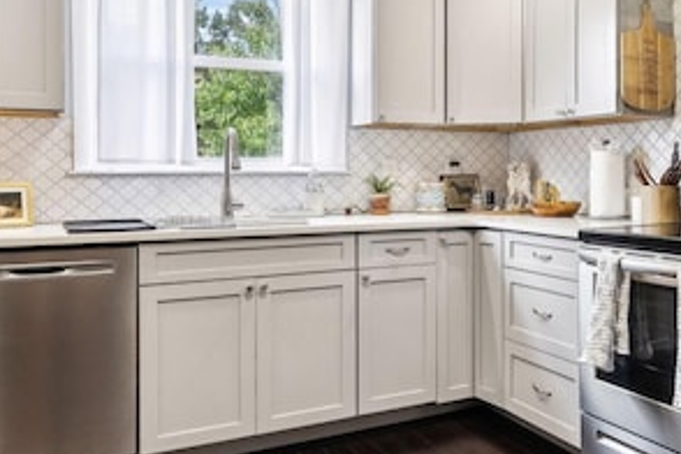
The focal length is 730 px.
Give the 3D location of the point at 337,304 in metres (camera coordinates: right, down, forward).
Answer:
(0.00, 0.33, 3.18)

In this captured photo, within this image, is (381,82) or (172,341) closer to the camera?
(172,341)

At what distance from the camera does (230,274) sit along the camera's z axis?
299cm

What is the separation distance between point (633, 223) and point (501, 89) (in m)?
1.15

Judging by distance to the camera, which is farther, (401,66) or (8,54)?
(401,66)

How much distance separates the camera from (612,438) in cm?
251

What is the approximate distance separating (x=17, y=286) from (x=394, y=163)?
201cm

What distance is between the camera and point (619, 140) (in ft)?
11.3

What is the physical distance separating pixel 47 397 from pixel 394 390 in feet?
4.51

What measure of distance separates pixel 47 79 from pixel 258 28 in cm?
112

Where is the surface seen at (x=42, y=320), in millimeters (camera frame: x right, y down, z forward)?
(-1026, 321, 2748)

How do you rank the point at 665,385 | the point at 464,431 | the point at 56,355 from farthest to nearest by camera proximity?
the point at 464,431, the point at 56,355, the point at 665,385

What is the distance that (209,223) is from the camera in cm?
336

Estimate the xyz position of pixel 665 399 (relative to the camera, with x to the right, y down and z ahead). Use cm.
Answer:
(103, 55, 224)

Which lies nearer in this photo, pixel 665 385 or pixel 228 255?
pixel 665 385

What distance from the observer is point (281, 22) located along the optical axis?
12.4 feet

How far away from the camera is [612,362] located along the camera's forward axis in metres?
2.42

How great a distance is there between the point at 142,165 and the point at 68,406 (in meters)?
1.13

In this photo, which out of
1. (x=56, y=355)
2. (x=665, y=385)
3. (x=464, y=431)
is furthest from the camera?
(x=464, y=431)

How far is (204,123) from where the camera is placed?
12.2 feet

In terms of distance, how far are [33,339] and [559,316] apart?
6.37 feet

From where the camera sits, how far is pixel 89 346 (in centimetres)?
281

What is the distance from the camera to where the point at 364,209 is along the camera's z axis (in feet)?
13.0
